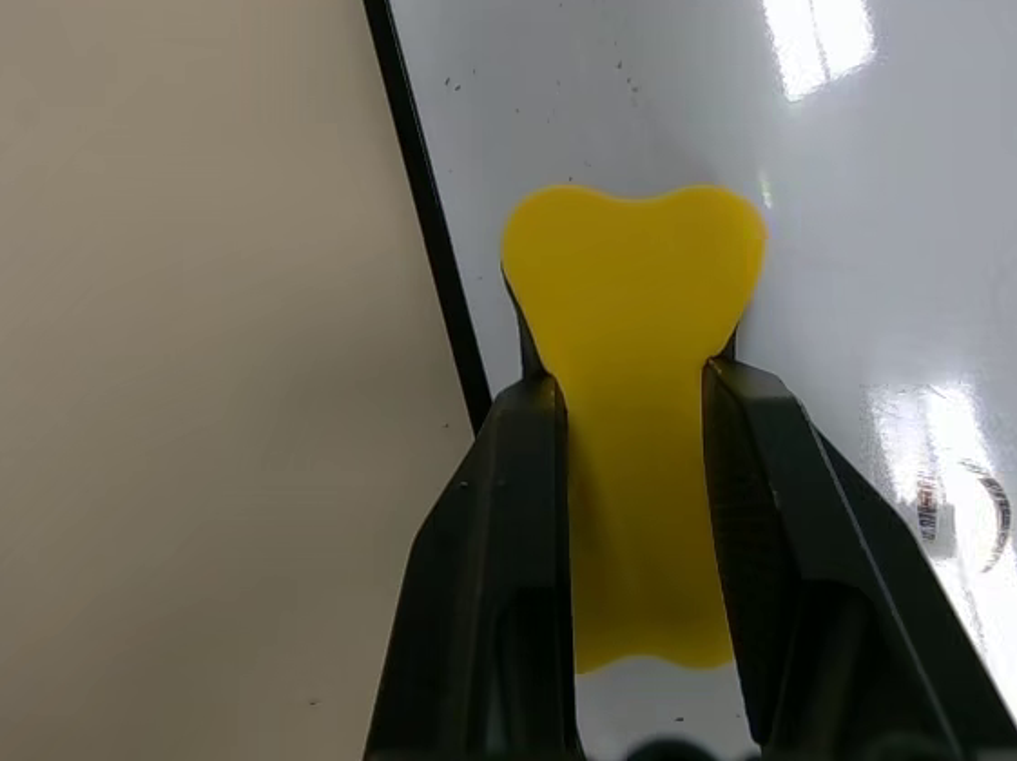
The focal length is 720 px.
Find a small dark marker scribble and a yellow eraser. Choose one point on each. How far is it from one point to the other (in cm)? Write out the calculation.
Small dark marker scribble: at (978, 506), depth ≈ 11.1 cm
Yellow eraser: at (633, 361), depth ≈ 9.3 cm
Offset in the image plane ≈ 6.1 cm
Depth offset = 11.1 − 9.3 = 1.8 cm
Total distance = √(offset in the image plane² + depth offset²) = √(6.1² + 1.8²) = 6.4 cm
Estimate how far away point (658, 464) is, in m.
0.093
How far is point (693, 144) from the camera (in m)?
0.113
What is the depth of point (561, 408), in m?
0.084
